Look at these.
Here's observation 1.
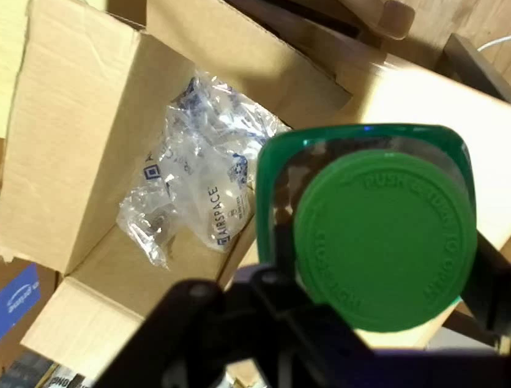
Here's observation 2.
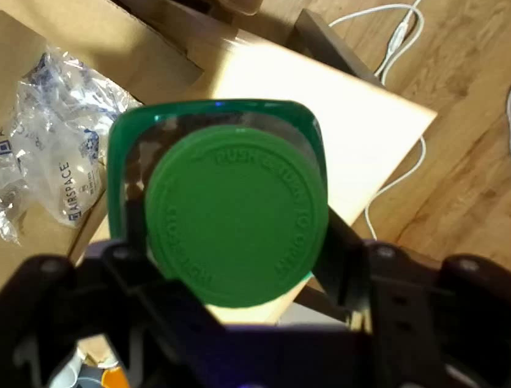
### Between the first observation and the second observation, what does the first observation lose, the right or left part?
Right

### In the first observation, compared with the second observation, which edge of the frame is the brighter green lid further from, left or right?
Left

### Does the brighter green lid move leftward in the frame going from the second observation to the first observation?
No

